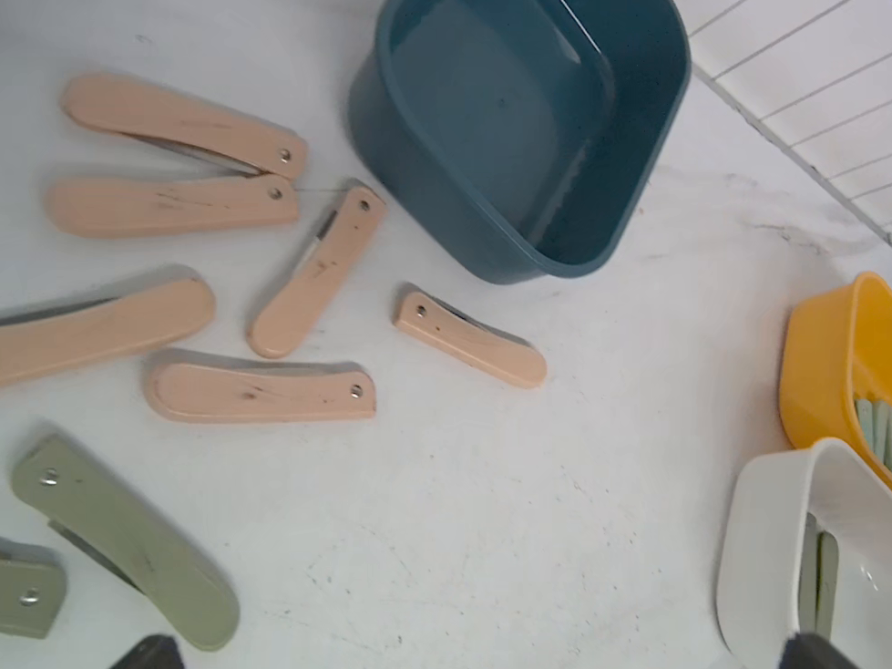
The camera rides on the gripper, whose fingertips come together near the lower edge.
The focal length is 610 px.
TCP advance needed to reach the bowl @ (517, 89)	36.0 centimetres
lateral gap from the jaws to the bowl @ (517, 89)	3.5 centimetres to the right
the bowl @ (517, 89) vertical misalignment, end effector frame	2.9 centimetres up
